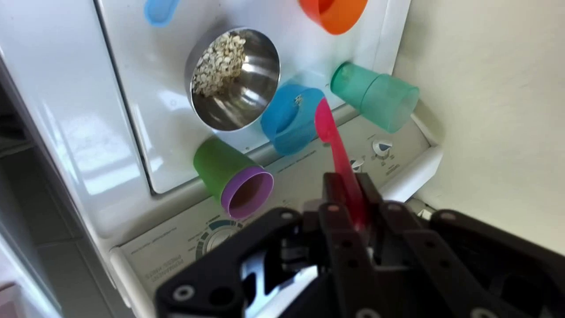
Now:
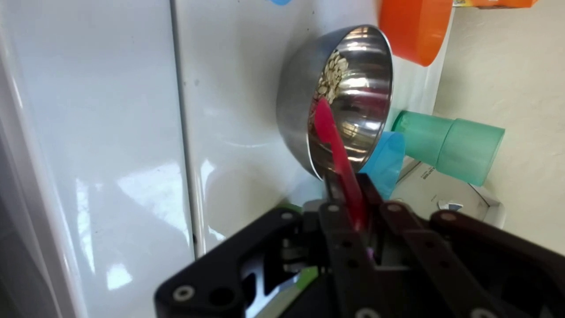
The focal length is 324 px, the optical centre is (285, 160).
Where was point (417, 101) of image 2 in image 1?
[372, 49]
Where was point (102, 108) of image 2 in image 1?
[65, 88]
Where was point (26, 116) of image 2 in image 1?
[24, 96]
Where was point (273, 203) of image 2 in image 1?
[203, 138]
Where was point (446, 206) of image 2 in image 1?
[377, 147]
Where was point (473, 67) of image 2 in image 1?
[440, 15]
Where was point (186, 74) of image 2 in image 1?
[117, 63]
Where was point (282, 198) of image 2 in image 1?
[210, 136]
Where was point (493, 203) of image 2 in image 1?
[433, 143]
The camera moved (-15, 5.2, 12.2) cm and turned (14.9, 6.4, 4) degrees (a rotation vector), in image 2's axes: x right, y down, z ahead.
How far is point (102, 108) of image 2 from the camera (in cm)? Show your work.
Match in image 1: (65, 88)
Lens distortion: small
Without the rotation = (65, 88) rotated by (-14.9, -6.4, -4) degrees = (10, 189)
Shift in x = 10 - 102 = -92 px
Pixels from centre = 10 - 285 = -275 px
Depth = (focal length · move right - pixels from centre · move ahead) / shift = (324 · (-15) - (-275) · 12.2) / (-92) = (-4860 - (-3355)) / (-92) = -1505 / (-92) = 16.4 cm
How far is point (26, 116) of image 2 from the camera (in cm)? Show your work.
Match in image 1: (24, 96)
Lens distortion: small
Without the rotation = (24, 96) rotated by (-14.9, -6.4, -4) degrees = (-40, 200)
Shift in y = 200 - 116 = 84 px
Pixels from centre = 200 - 160 = 40 px
Depth = (focal length · move down - pixels from centre · move ahead) / shift = (324 · 5.2 - 40 · 12.2) / 84 = (1684.8 - 488) / 84 = 1196.8 / 84 = 14.2 cm
